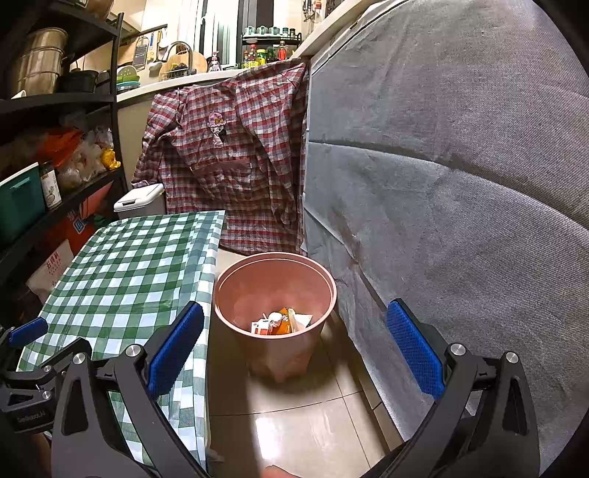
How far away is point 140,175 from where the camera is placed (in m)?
0.848

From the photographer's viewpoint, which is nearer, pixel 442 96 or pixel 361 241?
pixel 442 96

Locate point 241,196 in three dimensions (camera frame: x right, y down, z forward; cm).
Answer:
(-21.2, -17.6, 87.3)

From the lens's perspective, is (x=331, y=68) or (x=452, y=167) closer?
(x=452, y=167)

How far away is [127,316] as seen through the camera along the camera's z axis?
1.000ft

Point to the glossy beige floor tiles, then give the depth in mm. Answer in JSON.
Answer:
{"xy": [305, 427], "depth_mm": 399}

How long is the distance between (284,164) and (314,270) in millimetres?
335

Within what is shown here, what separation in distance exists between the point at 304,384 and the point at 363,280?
0.351 metres

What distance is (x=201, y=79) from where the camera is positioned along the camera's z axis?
0.729 m

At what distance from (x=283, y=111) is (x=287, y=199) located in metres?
0.282

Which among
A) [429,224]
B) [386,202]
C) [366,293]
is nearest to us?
[429,224]

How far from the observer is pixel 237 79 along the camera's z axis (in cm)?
63.6

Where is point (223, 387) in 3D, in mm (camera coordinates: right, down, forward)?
(-185, 380, 478)

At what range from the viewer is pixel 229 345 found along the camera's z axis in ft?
1.948

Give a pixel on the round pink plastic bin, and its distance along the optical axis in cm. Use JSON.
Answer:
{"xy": [274, 353], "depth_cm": 37.5}

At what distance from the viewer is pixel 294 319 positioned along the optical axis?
1.848ft

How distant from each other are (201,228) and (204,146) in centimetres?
46.0

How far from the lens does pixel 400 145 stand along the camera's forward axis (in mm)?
221

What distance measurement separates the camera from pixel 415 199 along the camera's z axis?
212 mm

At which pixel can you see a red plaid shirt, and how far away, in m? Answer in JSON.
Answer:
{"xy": [228, 166], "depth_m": 0.824}
